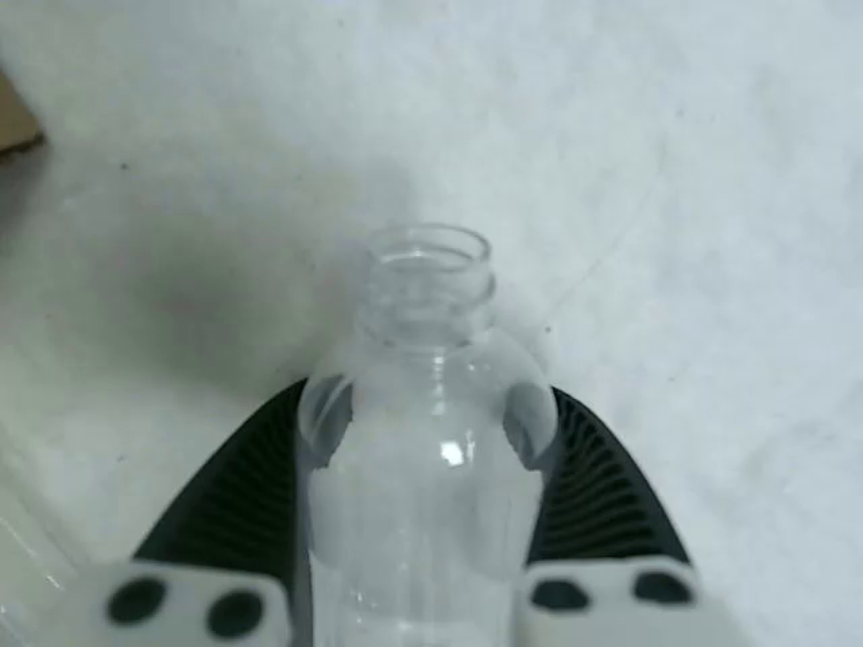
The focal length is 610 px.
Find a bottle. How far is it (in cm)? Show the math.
Pixel: (426, 414)
Opposite edges: (300, 436), (553, 436)
Span in the image = 553 - 300 = 253 px
Actual span ~ 4.9 cm
Distance = focal length * actual span / span in the image = 610 * 4.9 / 253 = 11.8 cm
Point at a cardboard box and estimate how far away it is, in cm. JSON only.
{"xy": [19, 127], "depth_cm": 11.2}
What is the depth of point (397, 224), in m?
0.122
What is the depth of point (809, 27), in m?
0.105
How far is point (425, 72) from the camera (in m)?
0.110
